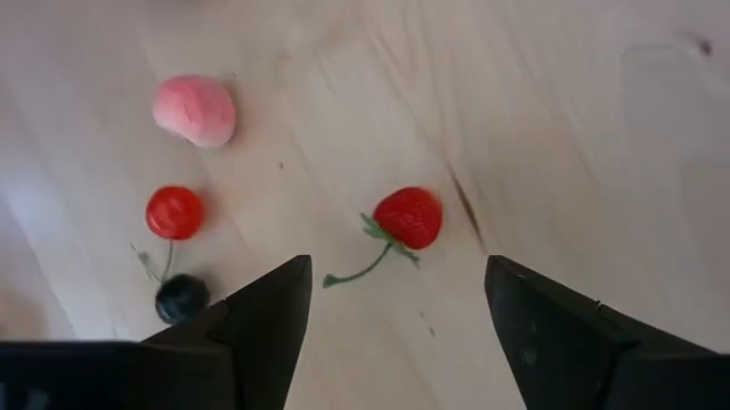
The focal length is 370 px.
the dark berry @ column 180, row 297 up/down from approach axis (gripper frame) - 0.042 meters down
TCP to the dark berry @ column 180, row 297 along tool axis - 0.049 meters
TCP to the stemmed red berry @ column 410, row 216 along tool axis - 0.027 meters
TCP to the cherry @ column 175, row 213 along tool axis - 0.058 meters
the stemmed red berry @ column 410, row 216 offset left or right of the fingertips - 0.005 meters right
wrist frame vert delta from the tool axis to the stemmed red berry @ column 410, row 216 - 0.007 meters up
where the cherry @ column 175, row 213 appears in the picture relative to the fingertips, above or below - above
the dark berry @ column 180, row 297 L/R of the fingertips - left
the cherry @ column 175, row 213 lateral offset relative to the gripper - 0.097 meters left
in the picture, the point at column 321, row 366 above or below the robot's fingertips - below
